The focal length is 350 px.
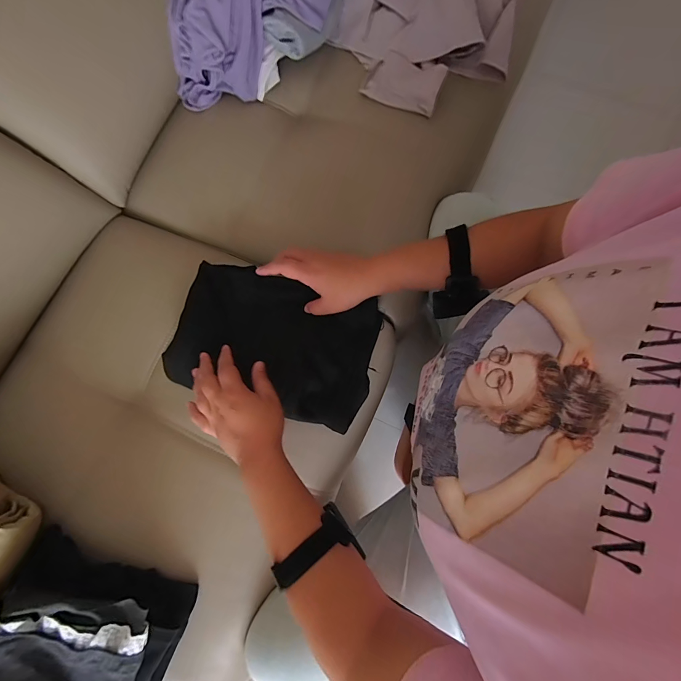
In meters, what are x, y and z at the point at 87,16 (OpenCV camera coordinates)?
(-0.387, -0.494, 0.545)

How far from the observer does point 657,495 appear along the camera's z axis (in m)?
0.146

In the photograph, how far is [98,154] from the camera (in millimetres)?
577

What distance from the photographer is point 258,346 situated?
47.2 centimetres

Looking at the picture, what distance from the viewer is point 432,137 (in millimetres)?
587

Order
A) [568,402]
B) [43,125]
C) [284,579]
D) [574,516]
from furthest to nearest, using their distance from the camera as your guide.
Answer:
[43,125] → [284,579] → [568,402] → [574,516]

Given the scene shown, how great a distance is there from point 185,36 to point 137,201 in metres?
0.268

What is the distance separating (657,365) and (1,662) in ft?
2.051

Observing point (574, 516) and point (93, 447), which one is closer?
point (574, 516)

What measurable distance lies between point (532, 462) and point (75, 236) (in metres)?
0.718

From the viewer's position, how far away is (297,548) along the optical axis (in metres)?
0.312

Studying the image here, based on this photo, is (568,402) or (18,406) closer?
(568,402)

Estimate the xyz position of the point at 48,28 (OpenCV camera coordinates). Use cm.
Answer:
(-42.8, -45.6, 52.1)

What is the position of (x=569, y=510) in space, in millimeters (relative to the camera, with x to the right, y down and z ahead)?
(113, 84, 168)

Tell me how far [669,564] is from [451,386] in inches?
5.58

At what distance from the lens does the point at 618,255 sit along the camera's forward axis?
0.197m

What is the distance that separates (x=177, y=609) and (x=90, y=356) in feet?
1.241

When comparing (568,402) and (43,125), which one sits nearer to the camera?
(568,402)

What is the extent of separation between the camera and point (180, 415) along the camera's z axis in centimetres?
49.5

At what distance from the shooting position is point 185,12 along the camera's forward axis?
546 mm

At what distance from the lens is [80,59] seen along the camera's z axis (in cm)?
55.3

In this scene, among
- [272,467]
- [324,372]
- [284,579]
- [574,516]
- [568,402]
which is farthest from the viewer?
[324,372]

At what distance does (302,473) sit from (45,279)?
52.5 centimetres
